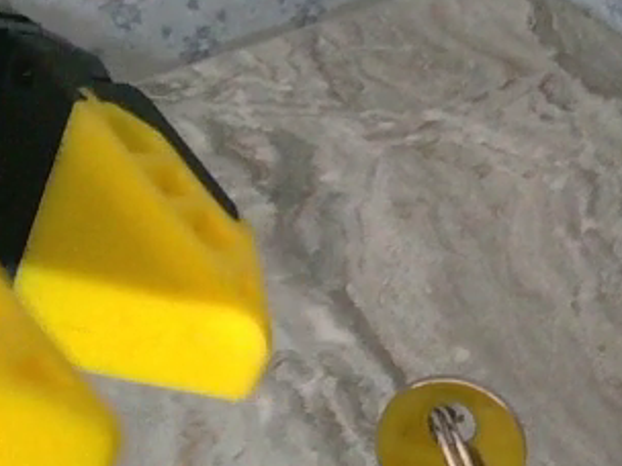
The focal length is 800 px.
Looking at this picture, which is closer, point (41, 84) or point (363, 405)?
point (41, 84)

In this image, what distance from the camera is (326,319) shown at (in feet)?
1.591

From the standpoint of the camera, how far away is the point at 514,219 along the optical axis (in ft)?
1.759

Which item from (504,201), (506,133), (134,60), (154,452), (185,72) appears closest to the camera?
(154,452)

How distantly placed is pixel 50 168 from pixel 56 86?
1.6 cm

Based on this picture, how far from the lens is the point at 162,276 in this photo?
0.157 m

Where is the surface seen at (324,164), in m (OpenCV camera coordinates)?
(0.011, -0.049, 0.588)

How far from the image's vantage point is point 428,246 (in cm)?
52.4

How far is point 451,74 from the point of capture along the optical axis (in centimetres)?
66.2

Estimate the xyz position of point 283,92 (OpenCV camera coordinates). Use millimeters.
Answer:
(-20, -112, 655)

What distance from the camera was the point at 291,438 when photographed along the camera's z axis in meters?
0.429

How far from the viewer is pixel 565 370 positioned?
44.5 cm

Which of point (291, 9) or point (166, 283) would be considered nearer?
point (166, 283)

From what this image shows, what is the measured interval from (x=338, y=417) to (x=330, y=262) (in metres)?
0.116

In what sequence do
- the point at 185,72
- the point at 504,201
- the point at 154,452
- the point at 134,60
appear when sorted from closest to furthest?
the point at 154,452 → the point at 504,201 → the point at 185,72 → the point at 134,60

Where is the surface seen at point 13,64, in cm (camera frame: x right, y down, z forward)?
(-5.8, -3.3, 16.9)

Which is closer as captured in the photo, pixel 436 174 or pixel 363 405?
pixel 363 405

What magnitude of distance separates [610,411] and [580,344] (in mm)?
49

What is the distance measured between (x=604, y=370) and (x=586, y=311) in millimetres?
45

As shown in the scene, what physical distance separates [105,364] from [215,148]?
450mm

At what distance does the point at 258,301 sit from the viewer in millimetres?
156

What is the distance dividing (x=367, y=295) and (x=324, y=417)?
91 millimetres

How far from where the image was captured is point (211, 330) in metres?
0.154
